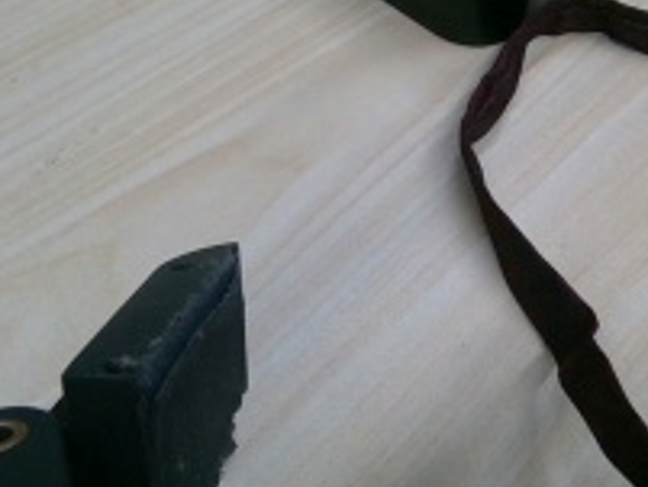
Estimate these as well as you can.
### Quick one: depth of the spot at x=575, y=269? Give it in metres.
approximately 0.172 meters

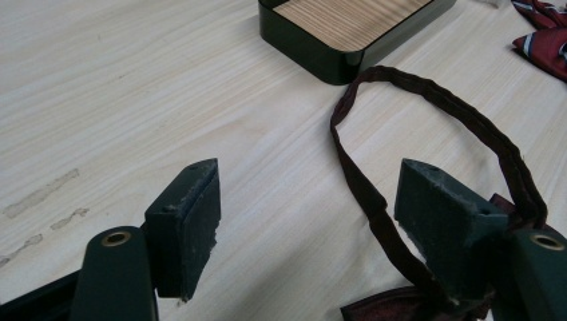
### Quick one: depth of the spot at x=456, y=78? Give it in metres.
approximately 0.233 meters

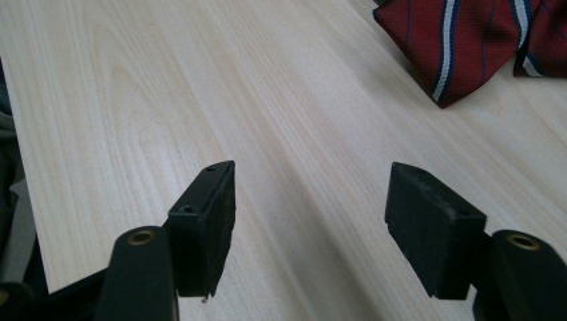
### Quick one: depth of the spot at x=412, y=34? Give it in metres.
approximately 0.135 meters

